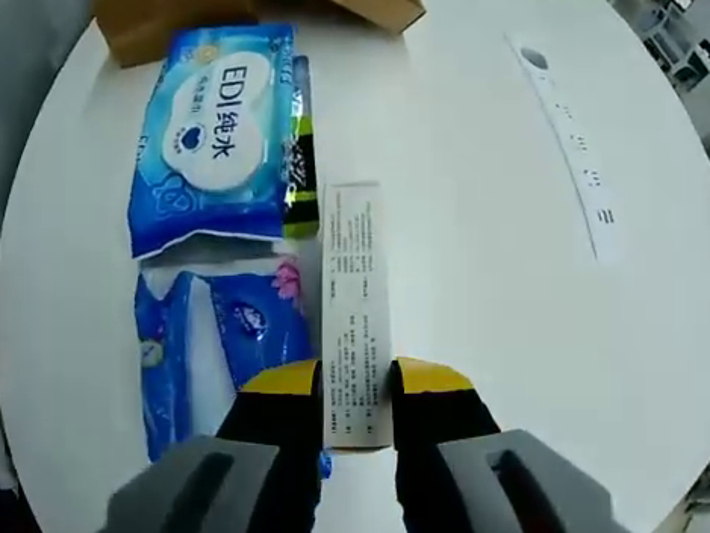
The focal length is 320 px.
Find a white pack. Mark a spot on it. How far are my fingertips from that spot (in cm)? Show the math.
Where the fingertips would meet: at (383, 351), depth ≈ 12.8 cm
White pack: at (356, 303), depth ≈ 12.6 cm
Forward = object depth - fingertip depth = 12.6 - 12.8 = -0.2 cm
Right of the fingertips ≈ -1.2 cm
Down from the fingertips ≈ -2.2 cm
Distance = sqrt(forward^2 + right^2 + down^2) = sqrt((-0.2)^2 + (-1.2)^2 + (-2.2)^2) = 2.5 cm
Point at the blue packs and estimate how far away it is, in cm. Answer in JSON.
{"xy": [217, 137], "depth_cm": 18.0}
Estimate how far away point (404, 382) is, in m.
0.089
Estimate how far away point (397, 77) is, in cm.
26.5
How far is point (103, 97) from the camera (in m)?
0.223
